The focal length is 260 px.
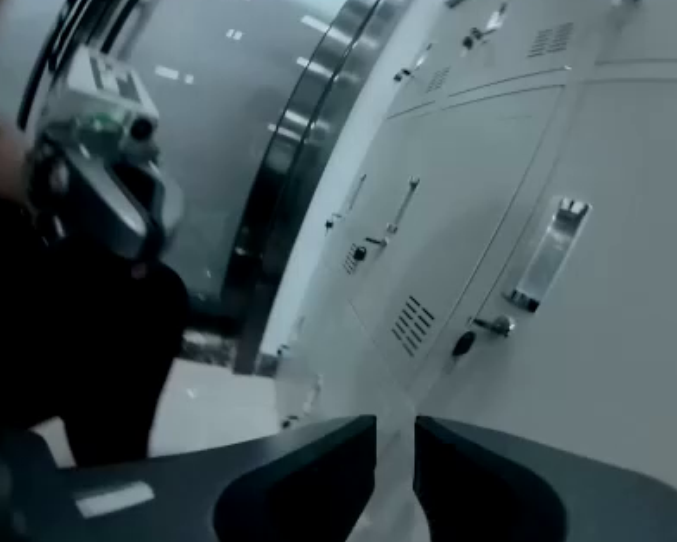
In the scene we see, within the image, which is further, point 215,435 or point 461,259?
point 215,435

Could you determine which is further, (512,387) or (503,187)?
(503,187)

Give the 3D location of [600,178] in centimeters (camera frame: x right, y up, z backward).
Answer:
(23.1, 9.6, -16.0)

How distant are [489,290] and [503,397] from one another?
11.2 cm

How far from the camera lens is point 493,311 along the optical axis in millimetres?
232

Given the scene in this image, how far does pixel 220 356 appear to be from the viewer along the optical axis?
0.891 meters

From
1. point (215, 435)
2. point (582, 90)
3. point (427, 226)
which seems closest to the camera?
point (582, 90)

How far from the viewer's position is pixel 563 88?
207mm

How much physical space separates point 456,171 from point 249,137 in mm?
682

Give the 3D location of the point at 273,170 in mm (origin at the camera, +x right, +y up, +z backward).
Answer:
(-199, 302, -785)

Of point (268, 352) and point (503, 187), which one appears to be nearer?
point (503, 187)

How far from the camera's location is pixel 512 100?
0.285 metres

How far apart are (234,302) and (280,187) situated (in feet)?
1.291

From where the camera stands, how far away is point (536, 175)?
0.737 feet

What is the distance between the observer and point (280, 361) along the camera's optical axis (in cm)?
87.7

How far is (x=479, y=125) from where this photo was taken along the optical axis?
1.103 feet

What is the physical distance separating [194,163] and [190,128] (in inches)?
4.45

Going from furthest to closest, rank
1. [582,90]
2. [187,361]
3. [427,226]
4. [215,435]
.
[187,361], [215,435], [427,226], [582,90]

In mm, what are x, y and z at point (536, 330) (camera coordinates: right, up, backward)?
(174, -51, -185)

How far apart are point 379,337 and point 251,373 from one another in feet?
2.176

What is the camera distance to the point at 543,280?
0.193m

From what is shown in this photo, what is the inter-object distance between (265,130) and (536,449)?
3.048 feet

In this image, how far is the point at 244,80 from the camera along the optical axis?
2.462ft
